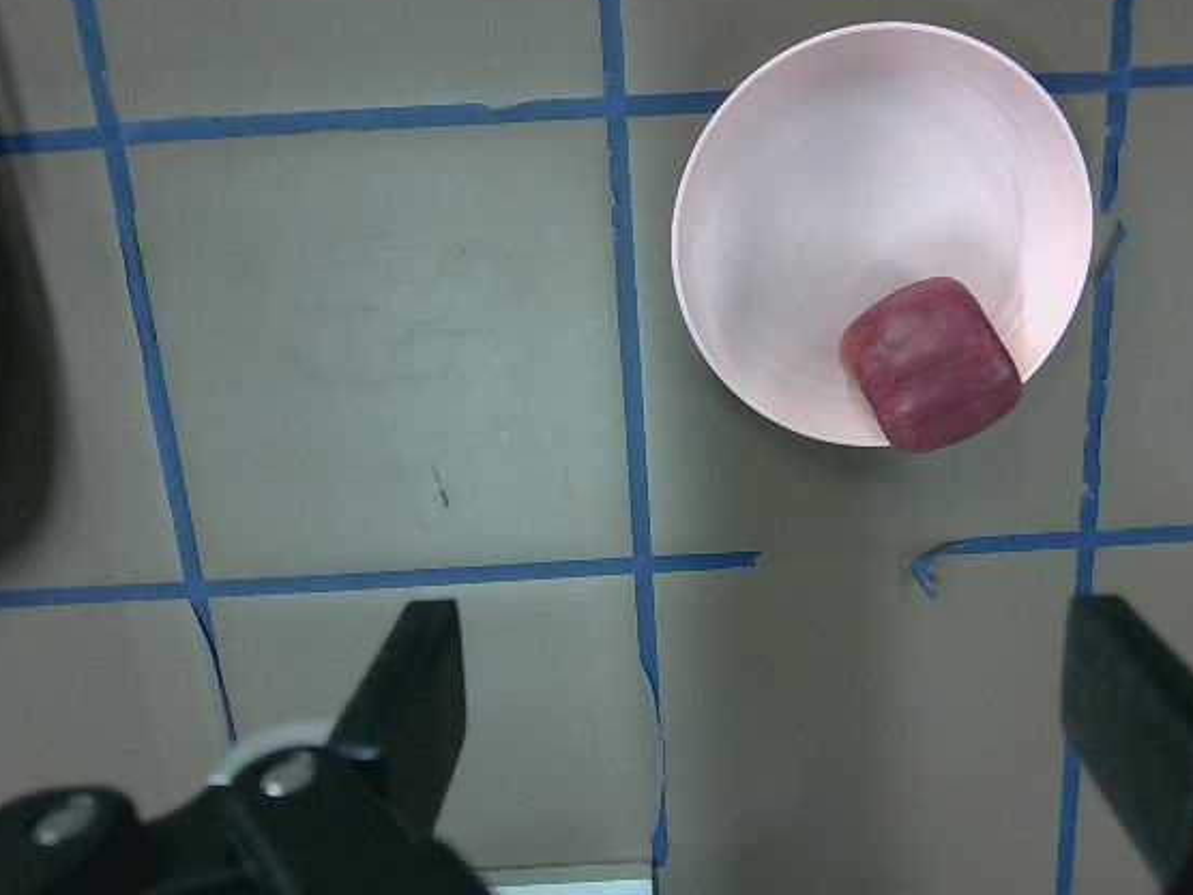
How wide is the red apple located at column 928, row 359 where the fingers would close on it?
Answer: 62 millimeters
